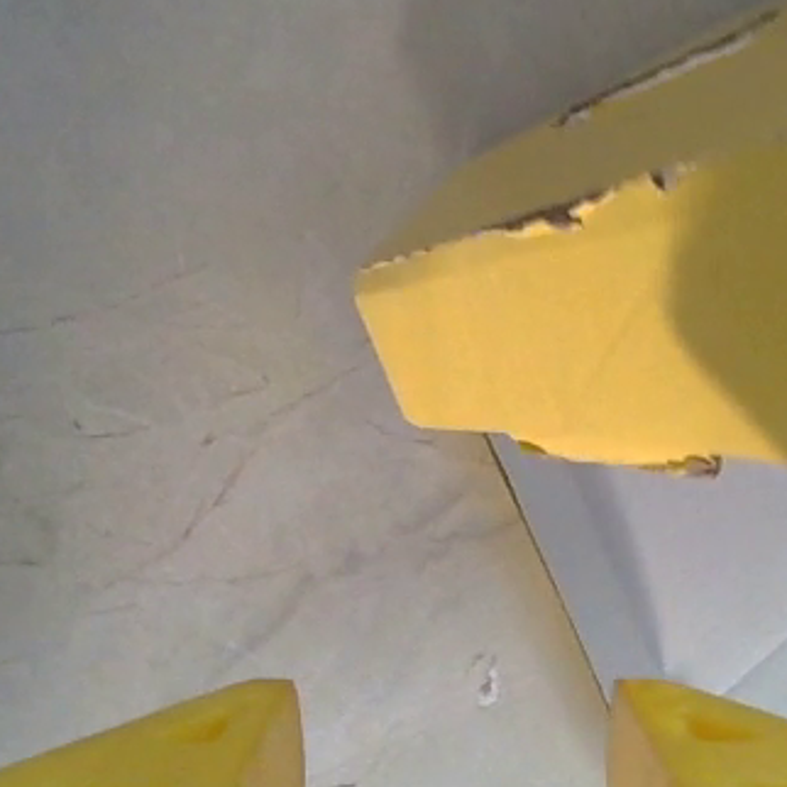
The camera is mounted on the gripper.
Pushing the paper box at (692, 270) from its left side in the image, would it travel toward the edge or the middle of the photo?
Answer:
The edge
Hit the paper box at (692, 270) sideways toward the nearest side edge of the frame. Which way is that, right or left?
Answer:
Right
